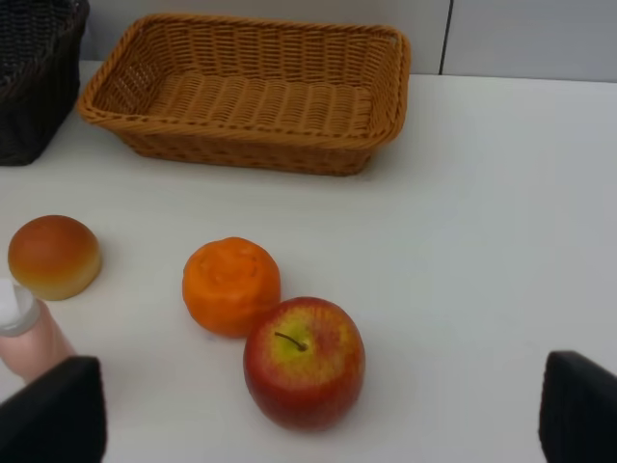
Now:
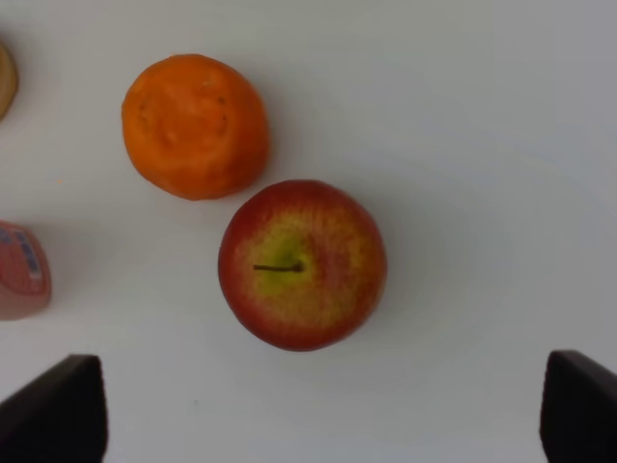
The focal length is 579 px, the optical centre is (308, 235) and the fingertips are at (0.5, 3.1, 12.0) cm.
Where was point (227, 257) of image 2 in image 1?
[252, 338]
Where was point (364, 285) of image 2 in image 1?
[350, 356]
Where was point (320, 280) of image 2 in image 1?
[319, 351]
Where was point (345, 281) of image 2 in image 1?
[337, 349]
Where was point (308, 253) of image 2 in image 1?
[311, 336]
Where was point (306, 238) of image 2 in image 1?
[310, 325]
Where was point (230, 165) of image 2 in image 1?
[256, 297]
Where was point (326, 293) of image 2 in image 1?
[323, 358]
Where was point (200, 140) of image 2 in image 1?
[237, 280]
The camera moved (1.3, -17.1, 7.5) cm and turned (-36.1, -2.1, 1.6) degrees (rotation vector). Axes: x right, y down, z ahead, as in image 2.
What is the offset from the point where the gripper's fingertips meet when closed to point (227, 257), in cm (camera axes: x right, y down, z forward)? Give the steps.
Match in image 1: (252, 338)
Lens distortion: small
Without the rotation = (252, 338) rotated by (36.1, 2.1, -1.6) degrees = (267, -46)
Shift in y = -46 - 257 = -303 px
Pixels from centre = -46 - 235 = -281 px
Depth = (focal length · move down - pixels from centre · move ahead) / shift = (579 · (-17.1) - (-281) · 7.5) / (-303) = (-9900.9 - (-2107.5)) / (-303) = -7793.4 / (-303) = 25.7 cm
Right of the camera = (x - centre x) · depth / focal length = (227 - 308) · 25.7 / 579 = -3.6 cm
Down from the camera = (y - centre y) · depth / focal length = (257 - 235) · 25.7 / 579 = 1.0 cm
Offset = (right, down, depth) - fingertips = (-3.6, 1.0, 25.7) - (0.5, 3.1, 12.0) = (-4.1, -2.1, 13.7) cm
Is that point where the fingertips would close? no
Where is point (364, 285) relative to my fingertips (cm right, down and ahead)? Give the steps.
Match in image 1: (350, 356)
Lens distortion: small
Without the rotation = (350, 356) rotated by (36.1, 2.1, -1.6) degrees = (374, -28)
Shift in y = -28 - 285 = -313 px
Pixels from centre = -28 - 235 = -263 px
Depth = (focal length · move down - pixels from centre · move ahead) / shift = (579 · (-17.1) - (-263) · 7.5) / (-313) = (-9900.9 - (-1972.5)) / (-313) = -7928.4 / (-313) = 25.3 cm
Right of the camera = (x - centre x) · depth / focal length = (364 - 308) · 25.3 / 579 = 2.4 cm
Down from the camera = (y - centre y) · depth / focal length = (285 - 235) · 25.3 / 579 = 2.2 cm
Offset = (right, down, depth) - fingertips = (2.4, 2.2, 25.3) - (0.5, 3.1, 12.0) = (1.9, -0.9, 13.3) cm
Is that point where the fingertips would close? no
